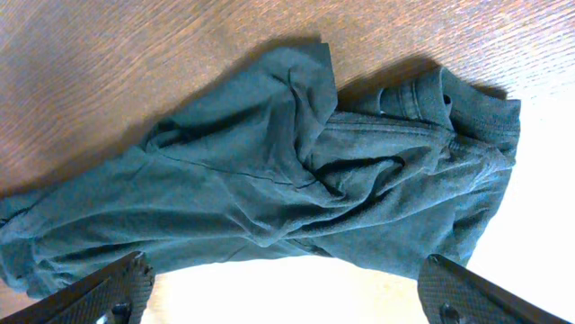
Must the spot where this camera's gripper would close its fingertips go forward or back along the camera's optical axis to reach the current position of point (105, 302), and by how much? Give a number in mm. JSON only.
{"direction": "back", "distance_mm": 23}

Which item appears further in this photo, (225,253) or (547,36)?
(225,253)

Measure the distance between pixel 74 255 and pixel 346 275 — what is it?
1.174 ft

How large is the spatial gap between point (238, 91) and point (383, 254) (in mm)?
189

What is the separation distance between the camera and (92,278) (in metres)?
0.071

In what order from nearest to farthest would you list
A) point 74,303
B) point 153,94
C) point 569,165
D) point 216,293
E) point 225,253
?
point 74,303
point 569,165
point 153,94
point 225,253
point 216,293

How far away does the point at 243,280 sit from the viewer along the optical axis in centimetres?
35.0

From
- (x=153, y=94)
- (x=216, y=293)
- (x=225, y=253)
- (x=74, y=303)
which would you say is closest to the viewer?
(x=74, y=303)

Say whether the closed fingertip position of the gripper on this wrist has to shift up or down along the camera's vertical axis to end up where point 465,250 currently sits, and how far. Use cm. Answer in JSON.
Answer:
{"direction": "down", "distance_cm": 4.1}

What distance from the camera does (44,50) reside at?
302 millimetres

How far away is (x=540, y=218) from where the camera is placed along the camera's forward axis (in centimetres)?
22.6

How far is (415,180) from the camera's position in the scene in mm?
218

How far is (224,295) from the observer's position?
372 mm

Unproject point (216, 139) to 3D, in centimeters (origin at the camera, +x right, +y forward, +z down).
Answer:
(-5.9, 25.4, -1.8)

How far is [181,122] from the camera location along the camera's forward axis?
271 mm

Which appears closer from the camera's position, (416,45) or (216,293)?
(416,45)

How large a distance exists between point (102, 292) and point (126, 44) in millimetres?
266

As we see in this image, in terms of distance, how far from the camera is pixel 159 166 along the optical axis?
28.9cm

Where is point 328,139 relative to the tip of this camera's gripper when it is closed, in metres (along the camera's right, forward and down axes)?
(0.032, 0.122, -0.050)

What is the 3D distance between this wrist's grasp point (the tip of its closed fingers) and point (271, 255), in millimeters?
219

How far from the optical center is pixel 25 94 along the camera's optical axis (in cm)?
33.5

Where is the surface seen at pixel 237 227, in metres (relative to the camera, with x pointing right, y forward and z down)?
(-0.046, 0.282, 0.064)

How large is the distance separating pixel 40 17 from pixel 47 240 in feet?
0.938

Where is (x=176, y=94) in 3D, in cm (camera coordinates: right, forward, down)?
(-10.3, 27.7, -6.3)

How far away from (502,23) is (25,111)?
0.479 meters

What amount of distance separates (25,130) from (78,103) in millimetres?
108

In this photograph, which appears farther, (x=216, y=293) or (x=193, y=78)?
(x=216, y=293)
